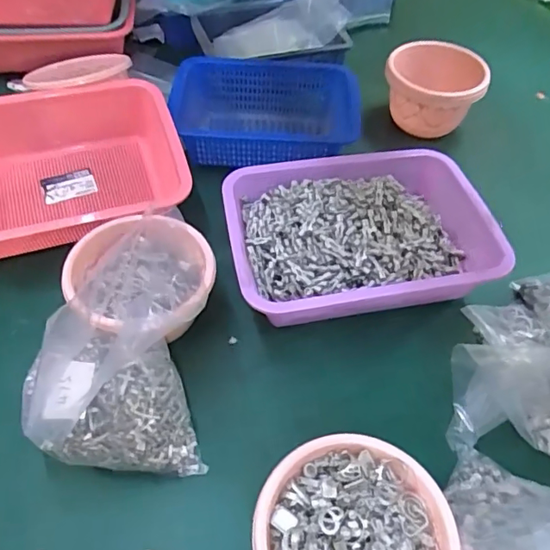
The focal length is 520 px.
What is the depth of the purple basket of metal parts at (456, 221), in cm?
62.9
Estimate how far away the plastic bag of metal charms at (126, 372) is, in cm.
52.6
